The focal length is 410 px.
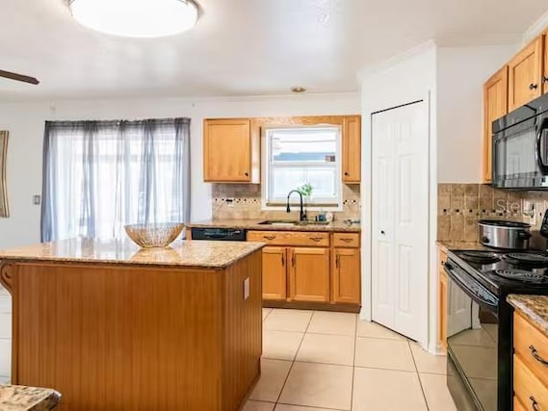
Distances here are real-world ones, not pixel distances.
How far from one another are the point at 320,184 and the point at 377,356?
2.32m

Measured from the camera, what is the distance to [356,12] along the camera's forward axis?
8.59 feet

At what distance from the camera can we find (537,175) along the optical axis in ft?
6.66

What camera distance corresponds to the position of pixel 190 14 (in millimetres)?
2480

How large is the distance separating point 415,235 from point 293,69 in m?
1.87

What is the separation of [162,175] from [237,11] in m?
2.83

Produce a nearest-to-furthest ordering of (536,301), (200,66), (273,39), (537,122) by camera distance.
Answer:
(536,301) → (537,122) → (273,39) → (200,66)

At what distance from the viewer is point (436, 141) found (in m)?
3.14

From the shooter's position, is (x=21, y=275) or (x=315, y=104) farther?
(x=315, y=104)

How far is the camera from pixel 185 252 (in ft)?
7.55

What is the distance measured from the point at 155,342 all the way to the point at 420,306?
2.17 metres

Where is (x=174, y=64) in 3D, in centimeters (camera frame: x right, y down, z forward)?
(-90, -128, 369)

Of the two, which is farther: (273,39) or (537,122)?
(273,39)

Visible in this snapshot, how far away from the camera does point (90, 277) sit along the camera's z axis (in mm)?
2146

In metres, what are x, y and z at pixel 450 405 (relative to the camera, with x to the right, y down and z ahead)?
(1.02, 1.16, 2.38)

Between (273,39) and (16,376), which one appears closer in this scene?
(16,376)

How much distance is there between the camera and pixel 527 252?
2477mm

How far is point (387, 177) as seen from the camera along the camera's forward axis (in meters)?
3.64

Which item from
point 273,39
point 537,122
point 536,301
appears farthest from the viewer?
point 273,39

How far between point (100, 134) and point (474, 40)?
4264mm

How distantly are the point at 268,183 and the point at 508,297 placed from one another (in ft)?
11.9

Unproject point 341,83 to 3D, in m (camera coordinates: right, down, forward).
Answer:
(0.71, -1.29, 4.31)

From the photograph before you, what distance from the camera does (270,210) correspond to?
4.99 meters
